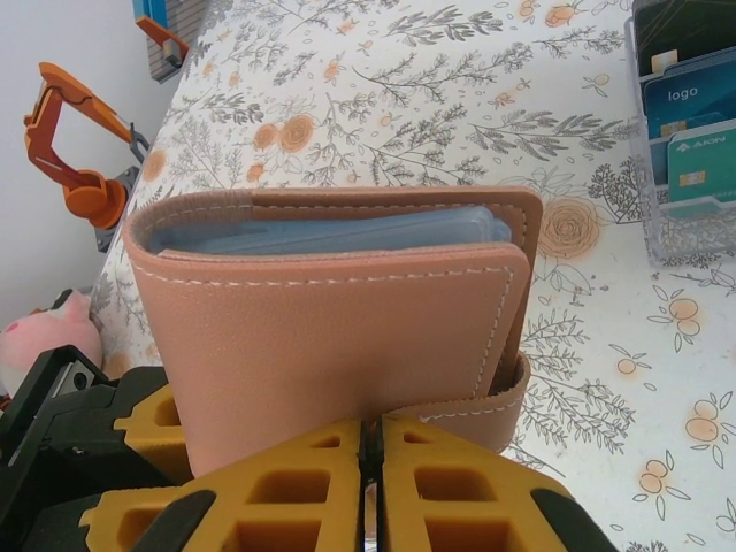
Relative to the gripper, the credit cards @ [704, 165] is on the right.
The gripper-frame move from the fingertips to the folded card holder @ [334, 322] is 0.3 inches left, 1.3 inches up and 0.2 inches back.
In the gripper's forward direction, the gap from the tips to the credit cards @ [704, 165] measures 6.0 inches.
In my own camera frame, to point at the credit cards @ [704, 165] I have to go up.
